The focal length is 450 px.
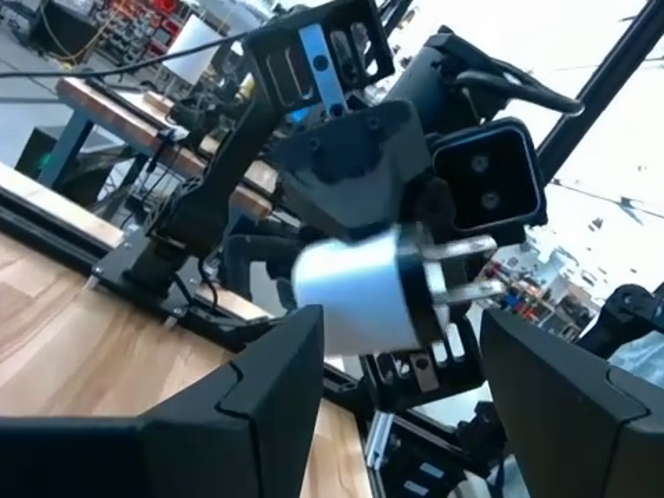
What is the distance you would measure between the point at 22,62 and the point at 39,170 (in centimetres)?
277.1

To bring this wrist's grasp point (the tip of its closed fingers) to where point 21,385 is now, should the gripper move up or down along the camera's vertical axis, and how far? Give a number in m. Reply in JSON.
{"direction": "down", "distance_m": 0.097}

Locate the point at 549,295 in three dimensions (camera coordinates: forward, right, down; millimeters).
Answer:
(4055, 2038, 433)

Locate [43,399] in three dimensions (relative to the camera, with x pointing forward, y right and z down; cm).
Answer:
(39.6, -24.7, 12.9)

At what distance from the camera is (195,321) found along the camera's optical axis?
623 millimetres

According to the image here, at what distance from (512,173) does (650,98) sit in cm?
385.1

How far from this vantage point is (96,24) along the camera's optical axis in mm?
4455

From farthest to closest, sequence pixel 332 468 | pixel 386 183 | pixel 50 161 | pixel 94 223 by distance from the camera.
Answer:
pixel 50 161 > pixel 94 223 > pixel 332 468 > pixel 386 183

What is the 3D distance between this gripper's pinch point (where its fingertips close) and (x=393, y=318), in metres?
0.010

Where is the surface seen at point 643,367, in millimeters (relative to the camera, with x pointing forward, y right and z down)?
(2253, 1654, 627)

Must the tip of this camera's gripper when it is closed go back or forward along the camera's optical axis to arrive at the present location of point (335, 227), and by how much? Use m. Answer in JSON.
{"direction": "forward", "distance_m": 0.026}

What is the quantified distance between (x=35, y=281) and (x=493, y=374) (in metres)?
0.565

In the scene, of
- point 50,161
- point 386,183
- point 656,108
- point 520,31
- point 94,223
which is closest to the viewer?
point 386,183

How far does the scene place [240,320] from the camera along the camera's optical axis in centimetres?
65.5

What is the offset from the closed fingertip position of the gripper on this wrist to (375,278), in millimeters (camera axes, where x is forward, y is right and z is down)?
(9, -5, -12)

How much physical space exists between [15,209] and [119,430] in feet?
2.262

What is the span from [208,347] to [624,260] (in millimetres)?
4323

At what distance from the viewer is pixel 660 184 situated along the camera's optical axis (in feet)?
12.001

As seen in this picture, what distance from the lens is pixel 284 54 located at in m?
0.191

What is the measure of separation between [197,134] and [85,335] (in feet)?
3.828

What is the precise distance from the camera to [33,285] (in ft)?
1.691

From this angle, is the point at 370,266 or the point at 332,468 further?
the point at 332,468

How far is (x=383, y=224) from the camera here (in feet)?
0.411

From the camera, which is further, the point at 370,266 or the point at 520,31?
the point at 520,31

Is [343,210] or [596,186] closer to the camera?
[343,210]

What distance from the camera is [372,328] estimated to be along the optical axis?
4.74 inches

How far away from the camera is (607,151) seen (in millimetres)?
3595
